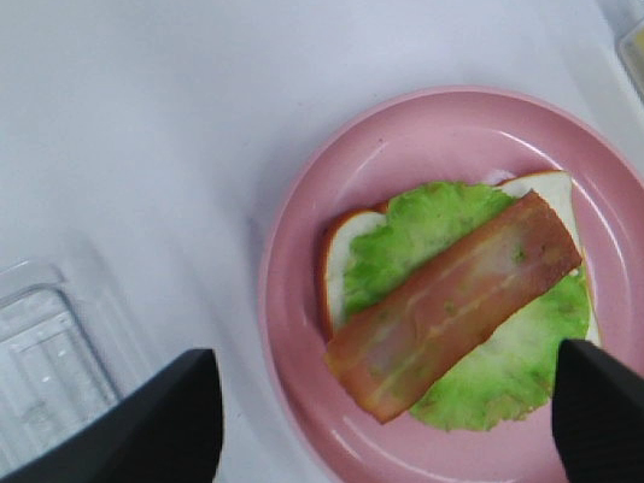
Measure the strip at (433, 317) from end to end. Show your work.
Physical size ~ 12.4 cm
Opposite edges: (347, 390), (556, 214)
Size in pixels = sqrt((556 - 347)**2 + (390 - 214)**2) = 273 px
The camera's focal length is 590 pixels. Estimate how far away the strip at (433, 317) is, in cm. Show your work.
Distance = focal length * physical size / size in pixels = 590 * 12.4 / 273 = 26.8 cm
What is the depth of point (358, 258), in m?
0.272
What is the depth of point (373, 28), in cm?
31.8
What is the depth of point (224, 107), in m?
0.294
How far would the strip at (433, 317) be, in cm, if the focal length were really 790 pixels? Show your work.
Distance = focal length * physical size / size in pixels = 790 * 12.4 / 273 = 35.9 cm
